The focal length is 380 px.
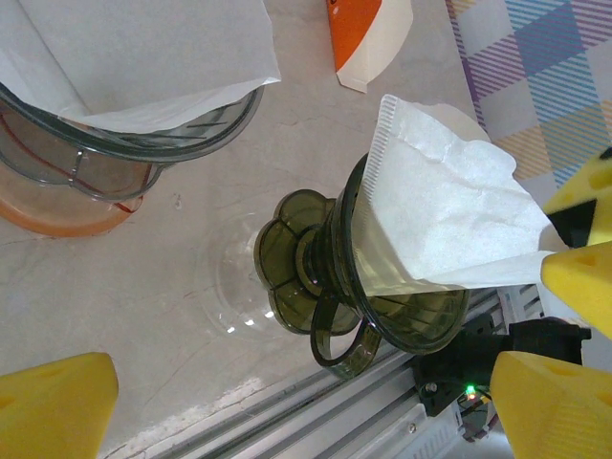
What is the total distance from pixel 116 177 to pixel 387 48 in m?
0.373

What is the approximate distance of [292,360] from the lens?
1.095 ft

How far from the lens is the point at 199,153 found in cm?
13.4

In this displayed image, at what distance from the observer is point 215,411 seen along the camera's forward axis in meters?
0.282

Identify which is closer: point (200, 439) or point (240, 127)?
point (240, 127)

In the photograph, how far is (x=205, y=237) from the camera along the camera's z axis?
0.304m

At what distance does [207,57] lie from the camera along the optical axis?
161 mm

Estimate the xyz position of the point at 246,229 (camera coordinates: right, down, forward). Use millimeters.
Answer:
(-47, -1, 330)

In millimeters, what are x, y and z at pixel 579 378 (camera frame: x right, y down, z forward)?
(56, 29, 74)

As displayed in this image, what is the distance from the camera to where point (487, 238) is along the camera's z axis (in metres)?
0.158

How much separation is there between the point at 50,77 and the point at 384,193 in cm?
14.6

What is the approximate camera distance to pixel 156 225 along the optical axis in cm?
28.1

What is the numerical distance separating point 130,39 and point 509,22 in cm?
75.3

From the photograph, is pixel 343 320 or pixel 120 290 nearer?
pixel 343 320

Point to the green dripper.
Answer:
(315, 277)

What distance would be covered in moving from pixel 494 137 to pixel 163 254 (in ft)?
2.252

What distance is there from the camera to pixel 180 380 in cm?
27.1

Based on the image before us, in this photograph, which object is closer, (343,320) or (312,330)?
(312,330)
